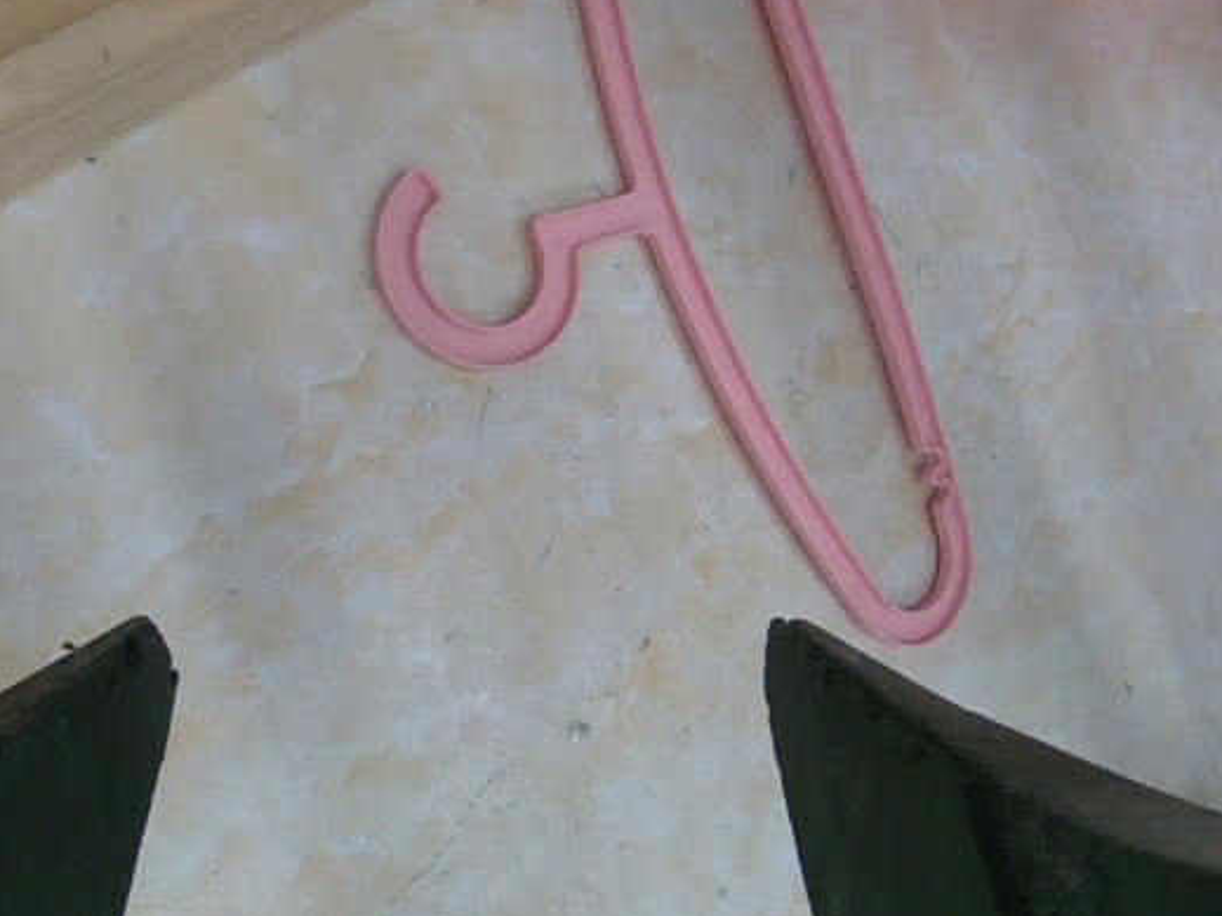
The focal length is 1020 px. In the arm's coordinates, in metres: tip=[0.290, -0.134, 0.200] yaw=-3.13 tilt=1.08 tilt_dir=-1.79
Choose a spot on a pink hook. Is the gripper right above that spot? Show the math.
Pink hook: pixel (634, 215)
Spot straight below the gripper: (238, 665)
Gap right in the picture: about 0.146 m
Gap up in the picture: about 0.174 m
Picture right, in the arm's axes = (cos(yaw), sin(yaw)) = (cos(-3.13), sin(-3.13)) = (-1.000, -0.012)
Picture up, in the arm's axes = (-sin(yaw), cos(yaw)) = (0.012, -1.000)
Move = gap right * picture right + gap up * picture up = 0.146 * (-1.000, -0.012) + 0.174 * (0.012, -1.000) = (-0.144, -0.176) m
Goal = tip + move = (0.290, -0.134) + (-0.144, -0.176) = (0.146, -0.310) m
Distance to move = sqrt((-0.144)^2 + (-0.176)^2) = 0.227 m
Lined up (within 0.02 m)? 0.227 >= 0.02, so no
